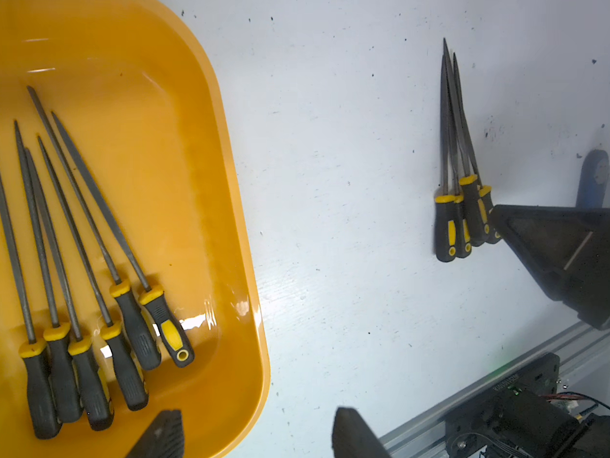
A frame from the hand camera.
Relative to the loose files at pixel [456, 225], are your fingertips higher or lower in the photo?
In the photo, the fingertips appear lower than the loose files at pixel [456, 225].

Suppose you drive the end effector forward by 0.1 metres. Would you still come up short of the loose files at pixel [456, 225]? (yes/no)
Yes

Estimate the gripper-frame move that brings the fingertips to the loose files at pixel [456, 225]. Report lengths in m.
It's 0.193 metres to the right, 0.045 metres down and 0.230 metres forward in the gripper's frame.

